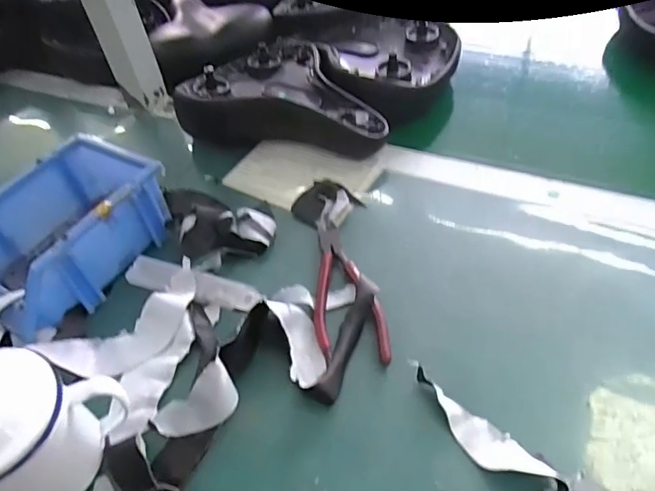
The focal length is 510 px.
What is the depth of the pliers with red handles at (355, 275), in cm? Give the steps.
Opposite edges: (341, 189), (385, 366)
Actual size ≈ 15.7 cm
Apparent size = √((385 − 341)² + (366 − 189)²) = 182 px
Distance = focal length × actual size ÷ apparent size = 510 × 15.7 ÷ 182 = 44.0 cm
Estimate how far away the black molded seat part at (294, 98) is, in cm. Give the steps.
Opposite edges: (173, 102), (388, 122)
Actual size ≈ 25.9 cm
Apparent size = √((388 − 173)² + (122 − 102)²) = 216 px
Distance = focal length × actual size ÷ apparent size = 510 × 25.9 ÷ 216 = 61.2 cm
